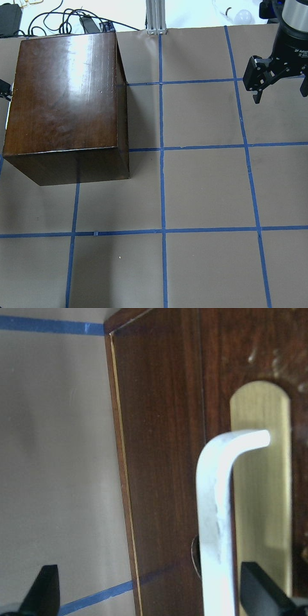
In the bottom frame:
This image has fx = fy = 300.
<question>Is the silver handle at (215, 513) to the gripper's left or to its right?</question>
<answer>right</answer>
